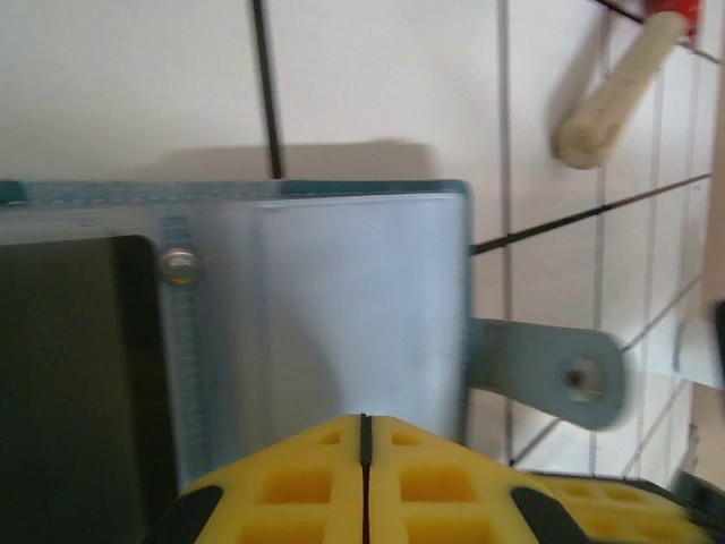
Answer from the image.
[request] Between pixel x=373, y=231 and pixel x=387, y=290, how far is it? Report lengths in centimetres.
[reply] 1.5 cm
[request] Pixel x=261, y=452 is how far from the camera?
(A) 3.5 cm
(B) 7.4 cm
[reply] B
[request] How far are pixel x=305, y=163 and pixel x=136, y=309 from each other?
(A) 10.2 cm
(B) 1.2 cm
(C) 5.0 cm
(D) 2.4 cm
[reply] C
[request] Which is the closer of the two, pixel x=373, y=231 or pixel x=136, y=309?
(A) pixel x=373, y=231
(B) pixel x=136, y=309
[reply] B
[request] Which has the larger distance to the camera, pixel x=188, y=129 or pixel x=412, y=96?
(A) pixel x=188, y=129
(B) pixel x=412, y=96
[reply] B
